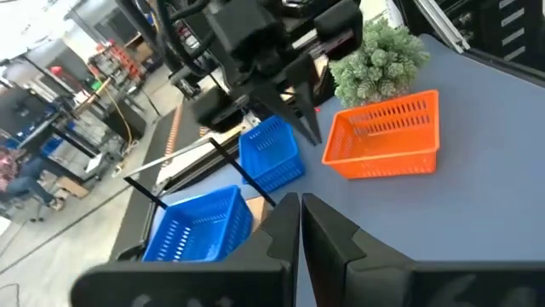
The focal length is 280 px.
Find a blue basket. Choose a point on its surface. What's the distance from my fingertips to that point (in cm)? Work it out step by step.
Where the fingertips would meet: pixel (300, 204), depth ≈ 11.0 cm
Blue basket: pixel (205, 227), depth ≈ 49.2 cm
Ahead = object depth − fingertip depth = 49.2 − 11.0 = 38.2 cm
Right of the fingertips ≈ -13.4 cm
Down from the fingertips ≈ 10.8 cm
Straight-line distance = √(ahead² + right² + down²) = √(38.2² + (-13.4)² + 10.8²) = 41.9 cm
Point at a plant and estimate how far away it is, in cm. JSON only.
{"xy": [373, 73], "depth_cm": 39.7}
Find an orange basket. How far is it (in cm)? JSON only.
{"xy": [383, 141], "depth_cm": 45.3}
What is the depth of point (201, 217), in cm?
49.0
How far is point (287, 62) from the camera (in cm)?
25.7
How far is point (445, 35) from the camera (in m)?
0.504
